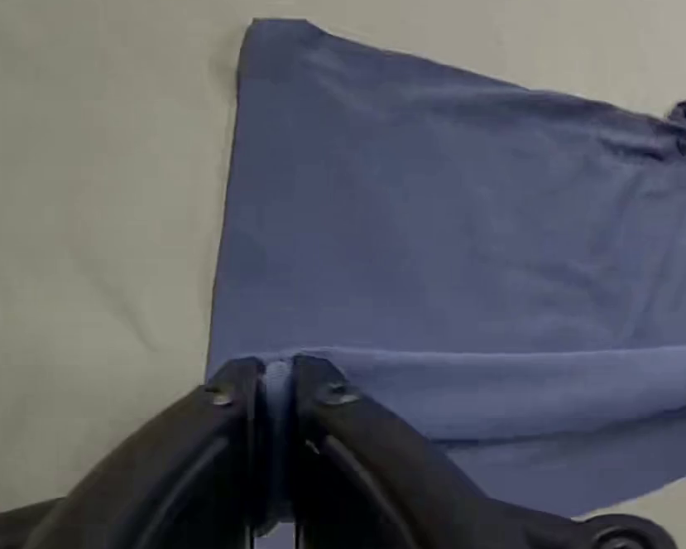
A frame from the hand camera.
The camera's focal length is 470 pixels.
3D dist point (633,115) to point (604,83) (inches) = 2.0
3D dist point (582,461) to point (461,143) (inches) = 8.4
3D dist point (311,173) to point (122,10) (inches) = 7.5
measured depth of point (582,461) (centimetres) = 20.7
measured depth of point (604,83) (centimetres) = 41.3
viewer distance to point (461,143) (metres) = 0.314
